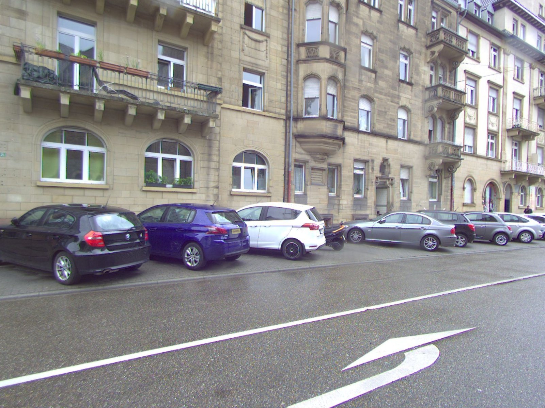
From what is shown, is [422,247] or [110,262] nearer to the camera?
[110,262]

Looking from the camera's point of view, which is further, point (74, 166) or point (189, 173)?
point (189, 173)

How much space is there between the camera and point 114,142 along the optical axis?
12065 millimetres

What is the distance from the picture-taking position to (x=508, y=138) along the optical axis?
3013 centimetres

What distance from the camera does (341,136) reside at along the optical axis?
17.3 meters

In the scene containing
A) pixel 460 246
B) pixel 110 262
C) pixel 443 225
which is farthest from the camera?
pixel 460 246

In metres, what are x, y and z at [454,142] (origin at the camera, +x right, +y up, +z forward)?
(13.57, 4.42, 25.44)

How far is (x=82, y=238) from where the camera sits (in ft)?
20.1

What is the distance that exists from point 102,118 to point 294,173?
366 inches

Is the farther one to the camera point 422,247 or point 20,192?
point 422,247

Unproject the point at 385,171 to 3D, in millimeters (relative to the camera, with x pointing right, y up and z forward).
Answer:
(7062, 1981, 21201)

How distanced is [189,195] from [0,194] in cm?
611

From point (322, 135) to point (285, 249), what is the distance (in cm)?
867

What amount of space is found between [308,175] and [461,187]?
14998 millimetres

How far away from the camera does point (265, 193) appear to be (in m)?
16.2

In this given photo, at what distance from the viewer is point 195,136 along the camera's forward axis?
13.7 meters

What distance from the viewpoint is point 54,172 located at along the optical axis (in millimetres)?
11395

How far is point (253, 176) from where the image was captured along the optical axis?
634 inches

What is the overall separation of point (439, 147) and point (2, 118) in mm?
22987

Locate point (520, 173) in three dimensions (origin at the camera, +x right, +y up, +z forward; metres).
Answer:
(21.79, 2.61, 30.14)

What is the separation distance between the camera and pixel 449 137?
24.9m

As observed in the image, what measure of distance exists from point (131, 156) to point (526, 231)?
1967cm

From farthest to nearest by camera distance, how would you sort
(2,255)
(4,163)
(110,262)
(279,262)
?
1. (4,163)
2. (279,262)
3. (2,255)
4. (110,262)
